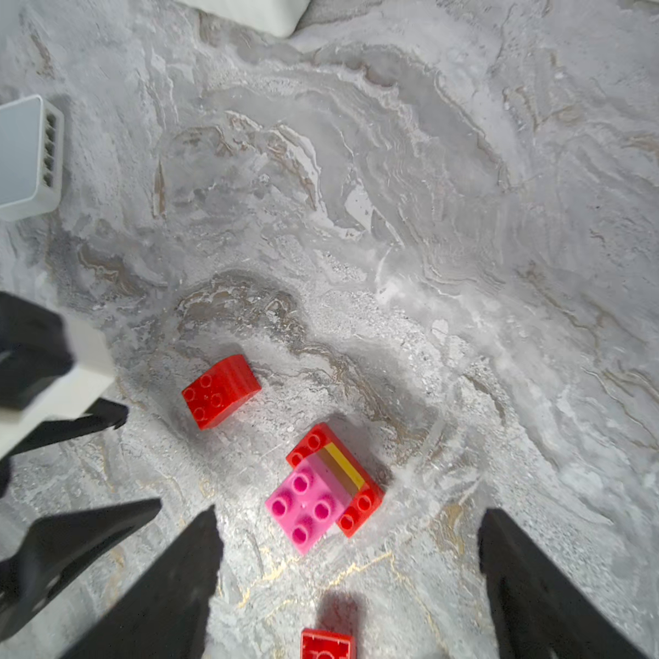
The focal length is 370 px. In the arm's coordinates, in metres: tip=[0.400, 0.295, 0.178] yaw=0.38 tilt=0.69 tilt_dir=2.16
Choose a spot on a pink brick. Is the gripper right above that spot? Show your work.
Pink brick: pixel (309, 502)
Spot straight below the gripper: (396, 454)
Offset right in the picture ≈ -0.040 m
Offset up in the picture ≈ -0.015 m
Picture right, in the arm's axes = (cos(yaw), sin(yaw)) = (cos(0.38), sin(0.38)) = (0.929, 0.371)
Picture up, in the arm's axes = (-sin(yaw), cos(yaw)) = (-0.371, 0.929)
Move = offset right × picture right + offset up × picture up = -0.040 × (0.929, 0.371) + (-0.015) × (-0.371, 0.929) = (-0.032, -0.029) m
Goal = tip + move = (0.400, 0.295) + (-0.032, -0.029) = (0.368, 0.266) m
Distance to move = √((-0.032)² + (-0.029)²) = 0.043 m
Lined up (within 0.02 m)? 0.043 ≥ 0.02, so no
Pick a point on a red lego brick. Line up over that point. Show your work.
Red lego brick: pixel (228, 385)
Spot straight below the gripper: (396, 454)
Offset right in the picture ≈ -0.118 m
Offset up in the picture ≈ 0.043 m
Picture right, in the arm's axes = (cos(yaw), sin(yaw)) = (cos(0.38), sin(0.38)) = (0.929, 0.371)
Picture up, in the arm's axes = (-sin(yaw), cos(yaw)) = (-0.371, 0.929)
Move = offset right × picture right + offset up × picture up = -0.118 × (0.929, 0.371) + 0.043 × (-0.371, 0.929) = (-0.126, -0.004) m
Goal = tip + move = (0.400, 0.295) + (-0.126, -0.004) = (0.274, 0.291) m
Distance to move = √((-0.126)² + (-0.004)²) = 0.126 m
Already lined up (within 0.02 m)? 0.126 ≥ 0.02, so no
